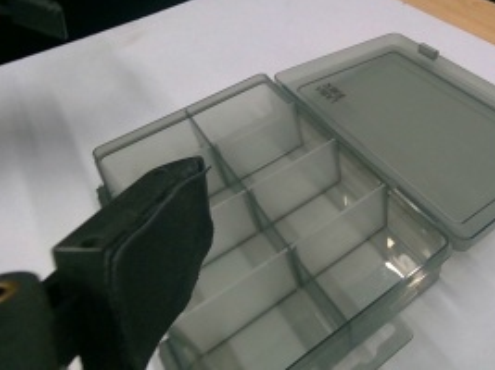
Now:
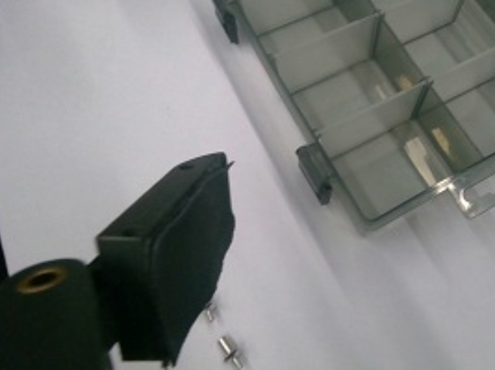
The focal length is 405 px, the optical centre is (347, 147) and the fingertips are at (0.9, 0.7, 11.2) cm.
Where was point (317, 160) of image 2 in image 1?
[186, 359]
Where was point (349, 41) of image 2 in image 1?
[232, 219]
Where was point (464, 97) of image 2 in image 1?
[357, 252]
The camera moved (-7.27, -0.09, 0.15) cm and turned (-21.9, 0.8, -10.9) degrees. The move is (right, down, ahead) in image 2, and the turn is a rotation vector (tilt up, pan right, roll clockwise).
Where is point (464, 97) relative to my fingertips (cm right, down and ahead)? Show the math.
Match in image 1: (357, 252)
Lens distortion: small
With the camera's turn undone = (357, 252) rotated by (21.9, -0.8, 10.9) degrees = (346, 95)
Parallax in x = 346 - 464 = -118 px
Pixels from centre = 346 - 347 = -1 px
Depth = (focal length * move right - pixels from centre * move ahead) / parallax = (405 * (-7.27) - (-1) * 0.15) / (-118) = (-2944.35 - (-0.15)) / (-118) = -2944.2 / (-118) = 25.0 cm
Right of the camera = (x - centre x) * depth / focal length = (464 - 347) * 25.0 / 405 = 7.2 cm
Down from the camera = (y - centre y) * depth / focal length = (97 - 147) * 25.0 / 405 = -3.1 cm
From the fingertips = (right, down, depth) - fingertips = (7.2, -3.1, 25.0) - (0.9, 0.7, 11.2) = (6.3, -3.8, 13.8) cm
Would closing now pinch that exact spot? no
